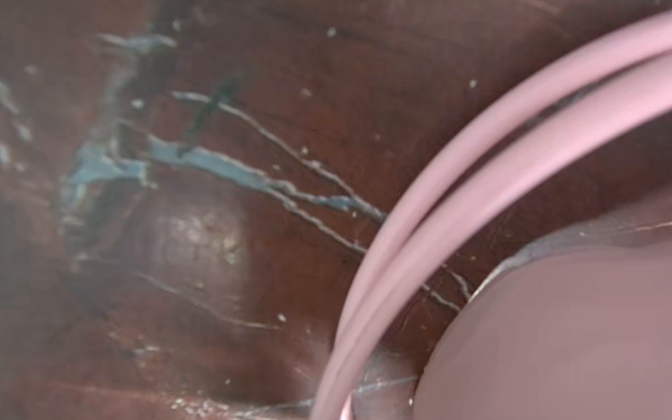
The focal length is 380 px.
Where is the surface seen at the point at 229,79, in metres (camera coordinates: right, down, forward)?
(-0.018, -0.022, 0.075)

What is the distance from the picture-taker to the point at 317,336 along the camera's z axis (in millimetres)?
95

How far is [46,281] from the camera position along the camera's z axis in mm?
89

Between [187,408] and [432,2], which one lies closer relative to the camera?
[432,2]

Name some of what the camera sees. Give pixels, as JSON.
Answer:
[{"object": "pink headband", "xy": [640, 351]}]

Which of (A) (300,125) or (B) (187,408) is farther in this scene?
(B) (187,408)

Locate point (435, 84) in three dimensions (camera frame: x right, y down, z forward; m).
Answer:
(0.020, -0.022, 0.074)

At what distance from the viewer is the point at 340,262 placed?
88 millimetres

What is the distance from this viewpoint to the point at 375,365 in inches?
3.89

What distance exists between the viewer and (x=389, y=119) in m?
0.076

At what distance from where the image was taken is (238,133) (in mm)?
78

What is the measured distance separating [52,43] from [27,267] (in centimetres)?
4.3

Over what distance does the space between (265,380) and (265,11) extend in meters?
0.080

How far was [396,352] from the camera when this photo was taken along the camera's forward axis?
97 mm

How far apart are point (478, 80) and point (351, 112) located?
26 mm

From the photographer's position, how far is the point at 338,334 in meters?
0.092
